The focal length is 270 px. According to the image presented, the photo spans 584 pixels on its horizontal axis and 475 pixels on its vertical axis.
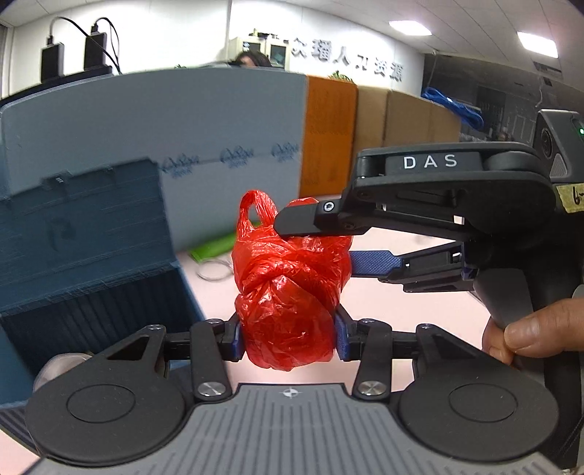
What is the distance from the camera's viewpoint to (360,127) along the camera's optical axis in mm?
572

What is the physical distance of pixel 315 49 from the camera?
3.549 m

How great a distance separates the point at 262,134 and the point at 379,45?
5.385 metres

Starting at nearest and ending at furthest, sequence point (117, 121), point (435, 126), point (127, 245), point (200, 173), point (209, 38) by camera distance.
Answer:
point (127, 245) < point (117, 121) < point (200, 173) < point (435, 126) < point (209, 38)

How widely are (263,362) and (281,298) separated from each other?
35 mm

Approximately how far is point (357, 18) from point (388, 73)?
135.9 cm

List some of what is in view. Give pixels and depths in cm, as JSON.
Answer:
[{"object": "open dark blue storage box", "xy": [83, 255], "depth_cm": 18.1}, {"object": "grey-blue partition", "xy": [183, 120], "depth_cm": 31.0}, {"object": "knotted red plastic bag", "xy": [287, 277], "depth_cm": 12.8}, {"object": "pink tabletop", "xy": [400, 311], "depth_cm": 31.8}]

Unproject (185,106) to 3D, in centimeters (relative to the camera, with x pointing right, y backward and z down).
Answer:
(-13.6, -30.3, -17.9)

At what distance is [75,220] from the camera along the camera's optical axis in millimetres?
176

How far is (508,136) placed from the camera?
3735 mm

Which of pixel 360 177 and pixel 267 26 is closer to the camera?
pixel 360 177

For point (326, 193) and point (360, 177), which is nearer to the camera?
point (360, 177)

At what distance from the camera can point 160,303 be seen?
0.230 meters

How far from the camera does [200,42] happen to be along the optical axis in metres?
2.799

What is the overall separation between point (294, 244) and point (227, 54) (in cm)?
403.3

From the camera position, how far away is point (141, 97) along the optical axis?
264mm

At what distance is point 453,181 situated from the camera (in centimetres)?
7.5

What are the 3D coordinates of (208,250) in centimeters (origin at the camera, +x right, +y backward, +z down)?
(-12.2, -39.5, 0.8)
